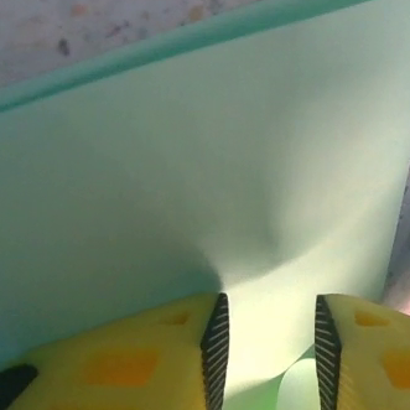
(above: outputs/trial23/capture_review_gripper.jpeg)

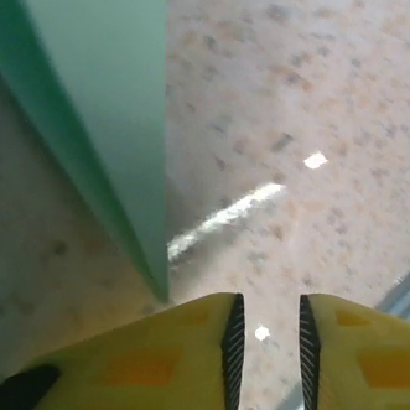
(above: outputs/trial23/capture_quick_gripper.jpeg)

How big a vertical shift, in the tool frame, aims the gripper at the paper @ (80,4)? up 0.060 meters
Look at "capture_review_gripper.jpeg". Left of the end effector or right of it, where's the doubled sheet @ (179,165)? left
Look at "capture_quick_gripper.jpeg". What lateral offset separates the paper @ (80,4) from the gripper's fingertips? left 0.024 meters
